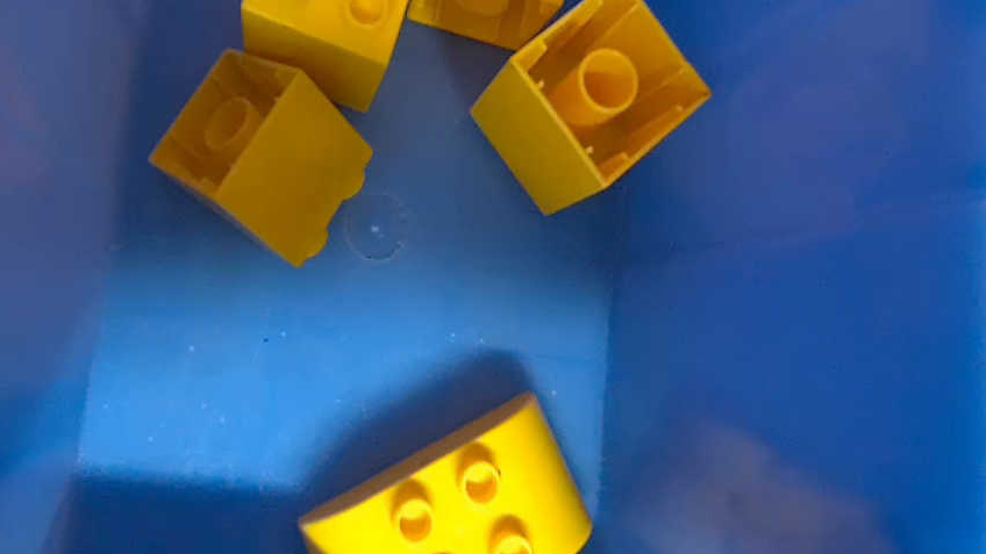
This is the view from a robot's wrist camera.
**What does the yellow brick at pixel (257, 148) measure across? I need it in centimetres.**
4.2

